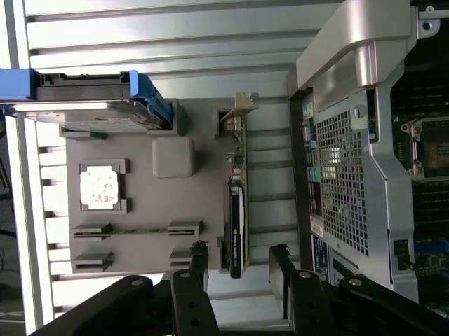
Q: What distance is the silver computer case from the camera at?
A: 20.4 centimetres
